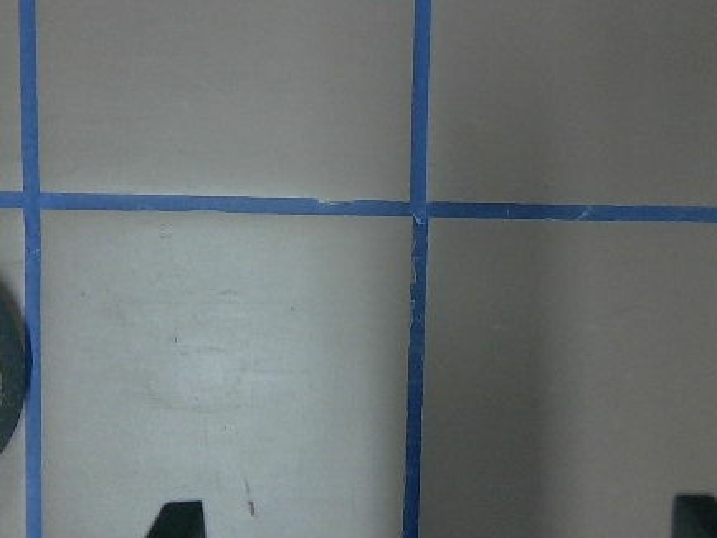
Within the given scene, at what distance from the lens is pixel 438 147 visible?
473 mm

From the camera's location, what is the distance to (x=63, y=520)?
0.50 m

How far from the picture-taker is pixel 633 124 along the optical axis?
0.47 metres

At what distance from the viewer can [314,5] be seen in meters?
0.46

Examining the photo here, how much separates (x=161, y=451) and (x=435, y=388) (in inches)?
7.06

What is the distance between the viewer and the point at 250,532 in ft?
1.65

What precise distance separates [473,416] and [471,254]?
104 mm

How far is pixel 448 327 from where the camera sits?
487 mm

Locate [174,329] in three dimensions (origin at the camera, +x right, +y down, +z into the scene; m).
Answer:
(-0.116, 0.038, 0.487)

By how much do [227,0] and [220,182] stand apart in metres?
0.11

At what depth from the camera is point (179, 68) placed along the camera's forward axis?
46.7 centimetres

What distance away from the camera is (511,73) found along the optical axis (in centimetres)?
46.7

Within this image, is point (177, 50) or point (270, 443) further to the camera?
point (270, 443)

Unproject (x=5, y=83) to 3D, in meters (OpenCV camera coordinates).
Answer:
(-0.215, -0.114, 0.468)

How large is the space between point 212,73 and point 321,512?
0.941ft

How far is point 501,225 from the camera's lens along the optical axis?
1.571 ft

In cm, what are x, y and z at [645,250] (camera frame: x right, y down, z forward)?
(18.1, -1.2, 48.1)

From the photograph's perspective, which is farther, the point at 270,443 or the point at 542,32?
the point at 270,443

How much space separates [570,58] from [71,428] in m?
0.39

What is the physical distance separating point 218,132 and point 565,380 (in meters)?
0.27
